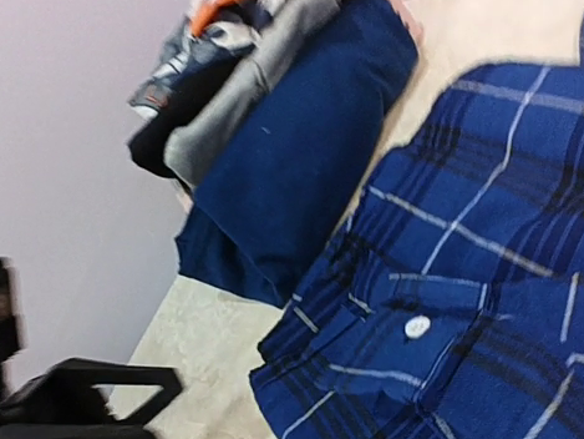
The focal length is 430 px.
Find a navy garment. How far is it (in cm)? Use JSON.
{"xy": [272, 200], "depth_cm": 32.6}
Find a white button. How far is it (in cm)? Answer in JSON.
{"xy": [419, 324], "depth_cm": 21.7}
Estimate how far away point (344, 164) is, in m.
0.325
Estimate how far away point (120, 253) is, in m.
0.541
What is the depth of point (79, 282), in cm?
52.7
